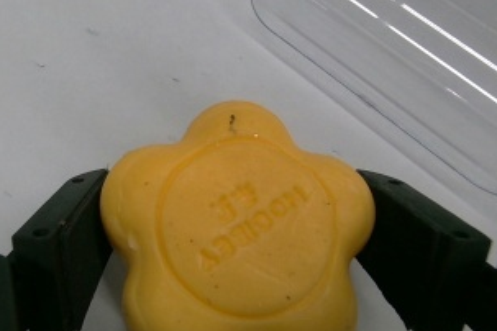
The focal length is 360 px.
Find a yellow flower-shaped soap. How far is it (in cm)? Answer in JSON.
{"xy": [237, 213], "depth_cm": 6.5}
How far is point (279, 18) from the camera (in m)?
0.14
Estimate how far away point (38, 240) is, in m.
0.06
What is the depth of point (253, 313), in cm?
6.2
